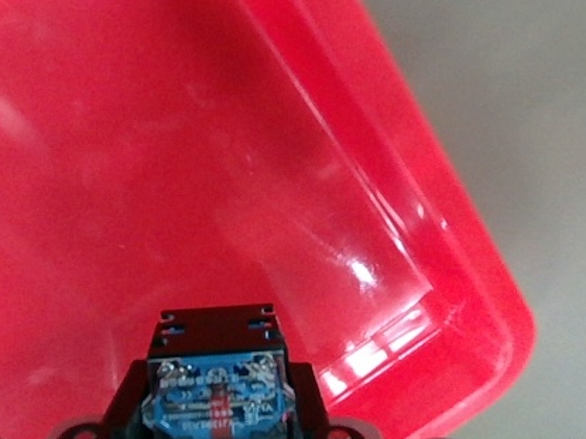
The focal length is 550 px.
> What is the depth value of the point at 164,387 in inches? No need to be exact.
5
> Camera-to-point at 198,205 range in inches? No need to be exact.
8
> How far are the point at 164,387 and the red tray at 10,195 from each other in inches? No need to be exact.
3
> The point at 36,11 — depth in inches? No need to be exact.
6
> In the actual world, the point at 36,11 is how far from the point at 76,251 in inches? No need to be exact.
3
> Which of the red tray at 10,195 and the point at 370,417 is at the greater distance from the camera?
point at 370,417
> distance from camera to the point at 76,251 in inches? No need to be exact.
7
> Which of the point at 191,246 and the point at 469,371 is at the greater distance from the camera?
point at 469,371
